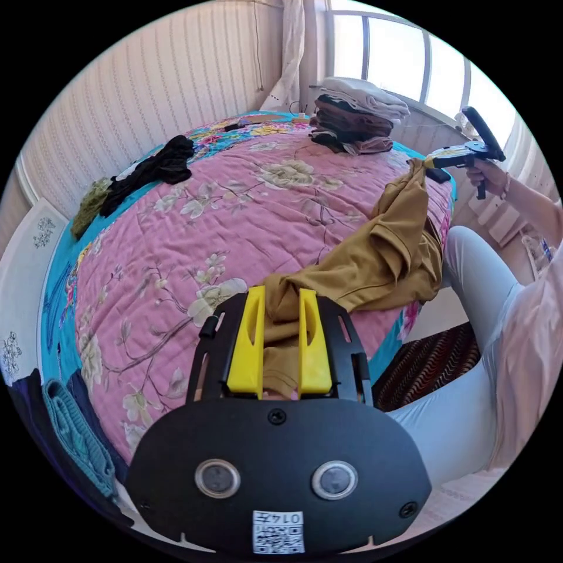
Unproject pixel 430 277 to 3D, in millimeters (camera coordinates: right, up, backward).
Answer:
(299, 18, -256)

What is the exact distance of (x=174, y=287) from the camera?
0.785ft

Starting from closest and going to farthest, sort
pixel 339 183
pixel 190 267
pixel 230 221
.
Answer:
pixel 190 267, pixel 230 221, pixel 339 183

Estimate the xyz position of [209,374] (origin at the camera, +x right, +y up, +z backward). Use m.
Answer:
(-0.033, -0.038, -0.062)

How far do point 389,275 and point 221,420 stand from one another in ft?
0.849

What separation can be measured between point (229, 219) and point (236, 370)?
32.3 centimetres

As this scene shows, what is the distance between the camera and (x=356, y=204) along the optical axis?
1.057 feet

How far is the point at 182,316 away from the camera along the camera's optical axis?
0.218 m

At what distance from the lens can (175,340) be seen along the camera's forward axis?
0.204 metres

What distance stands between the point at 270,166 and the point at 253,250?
1.121 feet

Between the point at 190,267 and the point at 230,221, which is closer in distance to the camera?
the point at 190,267

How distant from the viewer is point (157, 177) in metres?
0.455

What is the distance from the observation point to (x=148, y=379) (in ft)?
0.568

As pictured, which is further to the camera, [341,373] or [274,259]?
[274,259]

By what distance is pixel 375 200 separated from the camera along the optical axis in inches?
13.21

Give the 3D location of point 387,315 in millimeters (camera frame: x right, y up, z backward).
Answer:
(162, -45, -227)

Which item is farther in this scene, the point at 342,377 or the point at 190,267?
the point at 190,267

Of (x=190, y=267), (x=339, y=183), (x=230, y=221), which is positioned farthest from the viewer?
(x=339, y=183)

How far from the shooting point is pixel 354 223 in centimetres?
29.7

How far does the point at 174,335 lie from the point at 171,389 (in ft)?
0.266

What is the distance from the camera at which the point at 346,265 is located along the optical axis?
215 millimetres

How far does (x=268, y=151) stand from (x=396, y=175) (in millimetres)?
459

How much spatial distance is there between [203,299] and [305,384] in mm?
215
